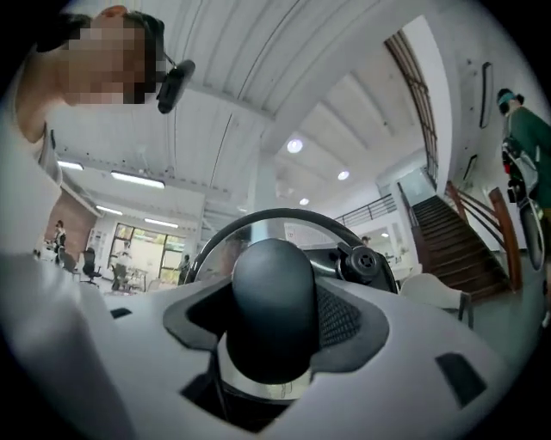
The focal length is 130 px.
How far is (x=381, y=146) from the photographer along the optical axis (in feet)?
14.69

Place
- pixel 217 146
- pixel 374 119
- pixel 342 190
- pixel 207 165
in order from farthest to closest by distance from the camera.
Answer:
1. pixel 342 190
2. pixel 374 119
3. pixel 207 165
4. pixel 217 146

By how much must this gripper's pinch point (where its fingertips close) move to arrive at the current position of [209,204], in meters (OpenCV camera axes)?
(-0.679, -0.176, 1.174)

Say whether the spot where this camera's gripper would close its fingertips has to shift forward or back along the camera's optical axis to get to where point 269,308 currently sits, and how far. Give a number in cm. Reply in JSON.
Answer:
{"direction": "back", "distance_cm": 2.2}

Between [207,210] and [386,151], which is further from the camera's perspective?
[386,151]

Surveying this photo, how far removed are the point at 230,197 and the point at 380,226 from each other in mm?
5468

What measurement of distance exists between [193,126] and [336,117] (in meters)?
4.96

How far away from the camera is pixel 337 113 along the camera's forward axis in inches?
150.74

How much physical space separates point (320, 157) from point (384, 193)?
129.65 inches

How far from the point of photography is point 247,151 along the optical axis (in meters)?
1.89

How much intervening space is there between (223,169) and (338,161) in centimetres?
581.5

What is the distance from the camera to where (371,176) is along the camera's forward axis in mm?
4911

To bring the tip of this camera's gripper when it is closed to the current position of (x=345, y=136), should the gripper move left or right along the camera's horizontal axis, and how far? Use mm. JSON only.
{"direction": "right", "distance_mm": 3032}

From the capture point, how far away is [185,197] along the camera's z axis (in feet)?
9.88

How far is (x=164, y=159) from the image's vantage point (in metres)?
1.84

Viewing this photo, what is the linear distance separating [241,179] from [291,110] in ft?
5.28

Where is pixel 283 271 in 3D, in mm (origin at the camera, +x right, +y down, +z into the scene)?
(7, 42, 95)

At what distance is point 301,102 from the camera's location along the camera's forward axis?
1.03 m

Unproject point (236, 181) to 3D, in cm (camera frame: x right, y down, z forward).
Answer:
(-77.6, -68.7, 251.1)

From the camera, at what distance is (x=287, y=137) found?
1.42 m

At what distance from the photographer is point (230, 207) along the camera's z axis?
4.495 feet

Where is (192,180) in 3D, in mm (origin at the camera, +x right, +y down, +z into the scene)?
(-1742, -739, 2432)

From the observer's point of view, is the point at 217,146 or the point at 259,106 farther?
the point at 217,146

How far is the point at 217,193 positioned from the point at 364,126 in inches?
238.60

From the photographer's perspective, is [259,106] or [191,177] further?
[191,177]

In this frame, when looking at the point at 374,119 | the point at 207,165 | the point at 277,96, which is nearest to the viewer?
the point at 277,96

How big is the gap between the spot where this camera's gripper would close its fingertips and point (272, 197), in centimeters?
122.9
